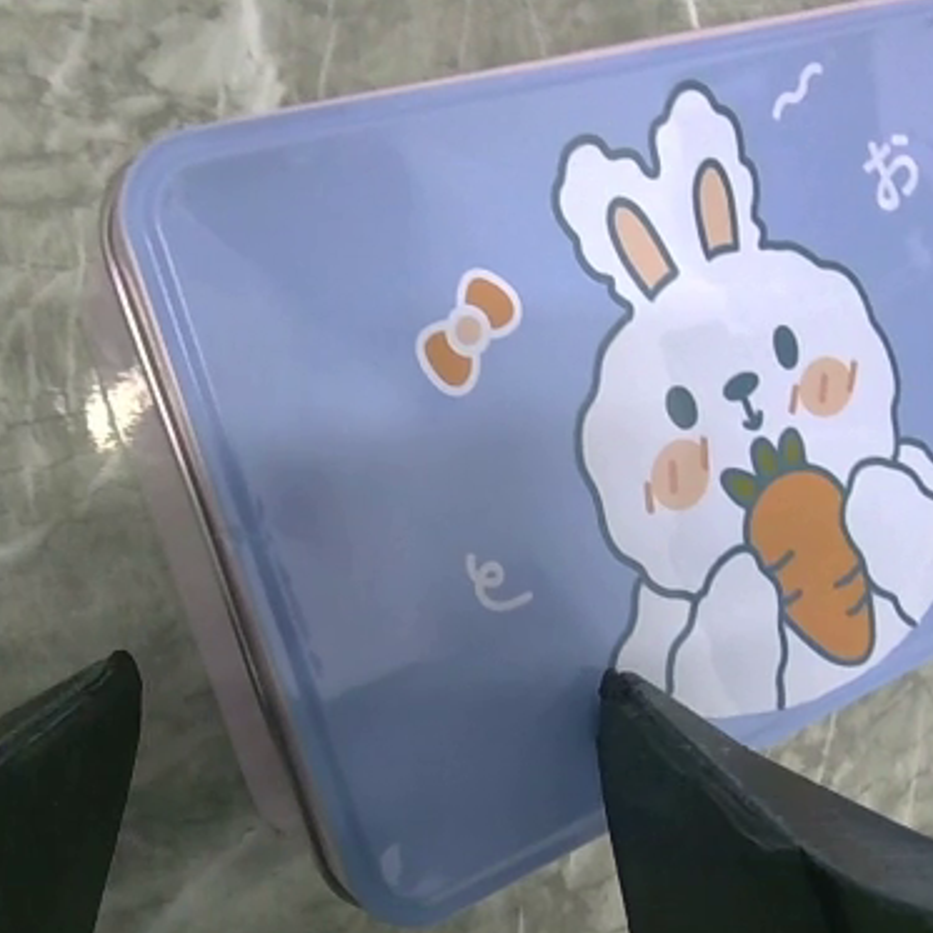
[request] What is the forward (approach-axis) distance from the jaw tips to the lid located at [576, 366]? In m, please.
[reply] about 0.04 m
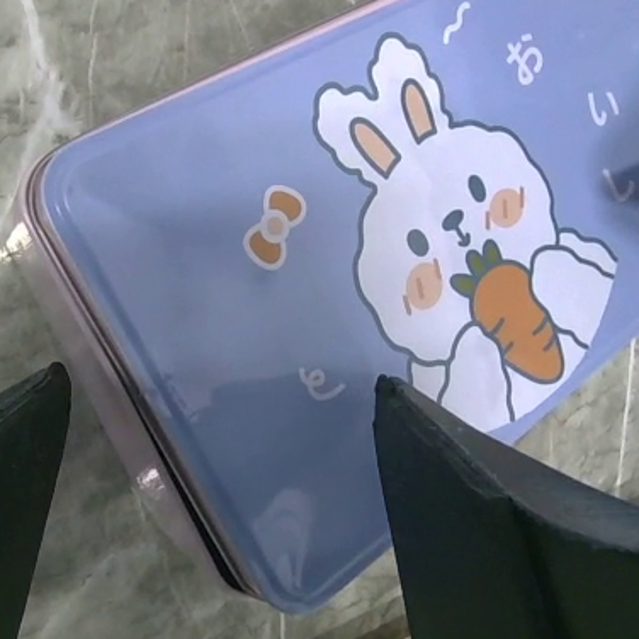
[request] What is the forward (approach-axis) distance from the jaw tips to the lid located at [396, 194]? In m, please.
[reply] about 0.04 m
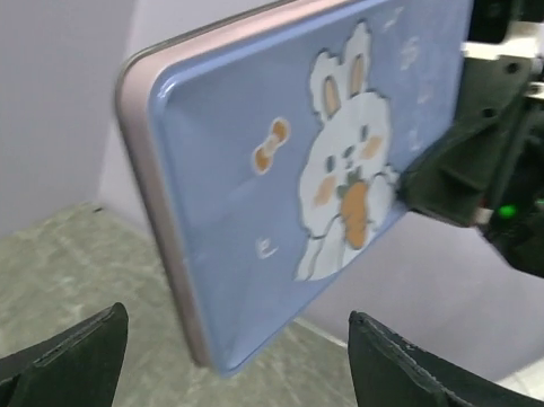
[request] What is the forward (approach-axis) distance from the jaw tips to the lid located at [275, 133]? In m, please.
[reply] about 0.04 m
